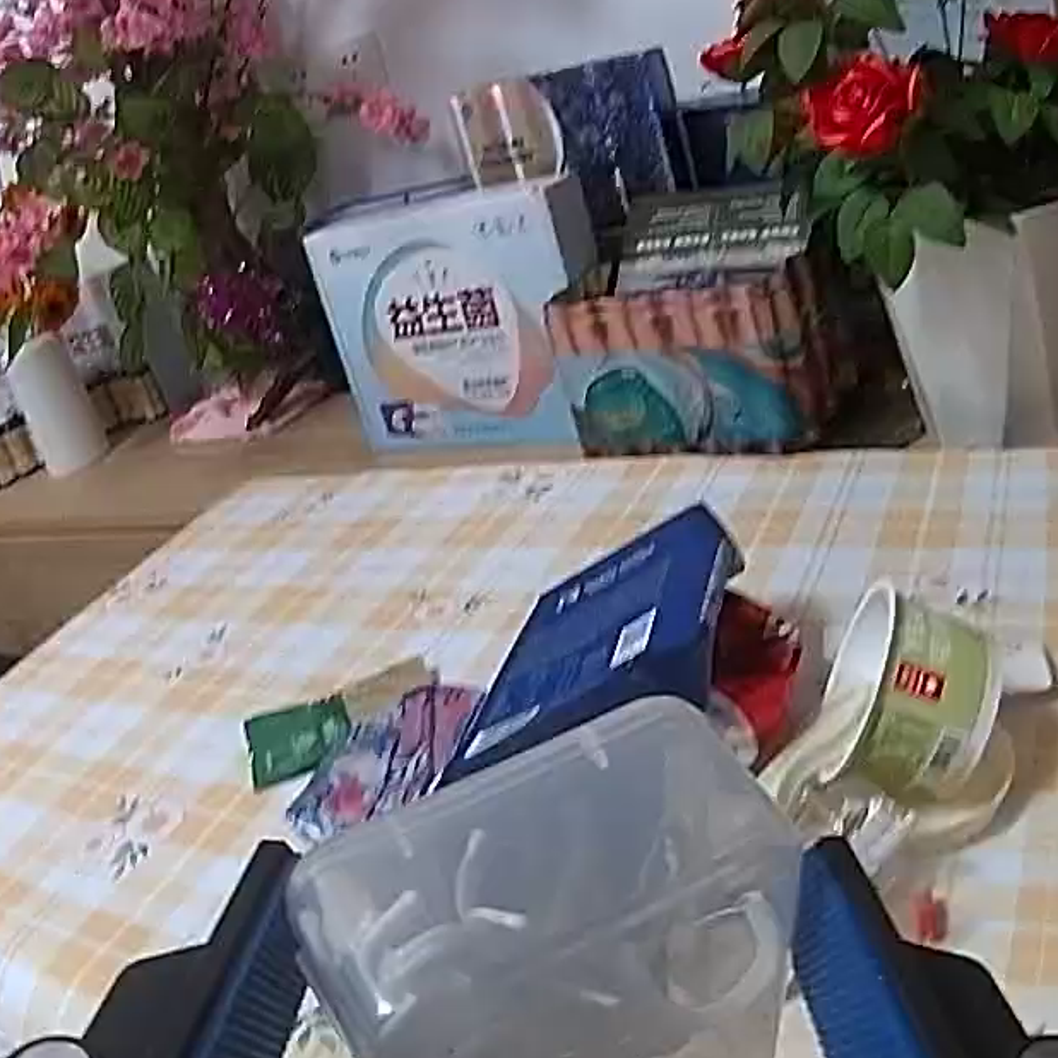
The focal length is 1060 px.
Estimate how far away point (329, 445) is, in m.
1.153
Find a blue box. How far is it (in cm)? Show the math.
Location: (624, 630)
Endpoints: (461, 745), (724, 589)
Size in pixels = √((724 - 461)² + (745 - 589)²) = 306 px
Real size ≈ 14.2 cm
Depth = focal length · real size / size in pixels = 1060 · 14.2 / 306 = 49.2 cm
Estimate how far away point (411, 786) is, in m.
0.484
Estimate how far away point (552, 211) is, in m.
0.857
